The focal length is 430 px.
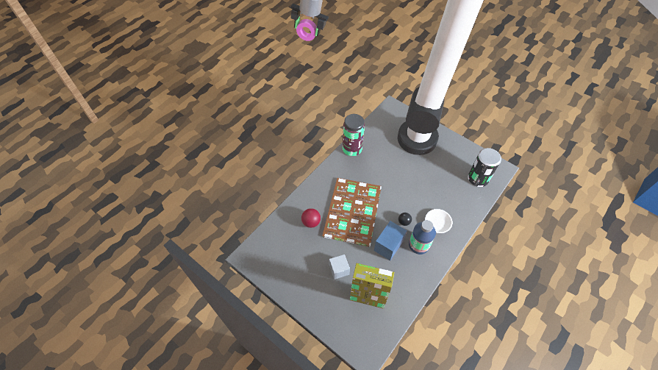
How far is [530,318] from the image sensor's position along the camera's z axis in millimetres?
1832

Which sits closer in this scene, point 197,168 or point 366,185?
point 366,185

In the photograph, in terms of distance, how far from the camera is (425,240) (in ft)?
3.788

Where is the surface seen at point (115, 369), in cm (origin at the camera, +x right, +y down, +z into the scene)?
(-85.5, 73.8, 172.4)

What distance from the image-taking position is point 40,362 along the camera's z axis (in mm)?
1739

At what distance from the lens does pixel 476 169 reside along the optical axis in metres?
1.296

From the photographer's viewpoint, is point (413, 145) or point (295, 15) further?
point (413, 145)

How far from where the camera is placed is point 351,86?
2.560 metres

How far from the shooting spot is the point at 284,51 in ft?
8.926

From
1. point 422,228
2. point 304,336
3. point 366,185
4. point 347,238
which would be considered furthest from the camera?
point 304,336

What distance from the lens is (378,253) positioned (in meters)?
1.230

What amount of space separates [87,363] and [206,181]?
0.938 m

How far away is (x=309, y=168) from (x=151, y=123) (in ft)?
3.073

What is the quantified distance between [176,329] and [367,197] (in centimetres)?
106.4

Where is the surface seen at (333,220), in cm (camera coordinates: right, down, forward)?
(1.3, 10.5, 127.7)

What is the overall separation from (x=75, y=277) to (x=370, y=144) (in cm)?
146.9

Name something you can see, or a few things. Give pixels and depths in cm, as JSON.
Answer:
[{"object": "bowl", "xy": [440, 220], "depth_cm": 128.2}, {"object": "block", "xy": [339, 266], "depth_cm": 116.2}, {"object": "can", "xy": [484, 167], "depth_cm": 126.2}, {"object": "bottle", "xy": [422, 237], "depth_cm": 115.2}]

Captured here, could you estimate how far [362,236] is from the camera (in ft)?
4.096
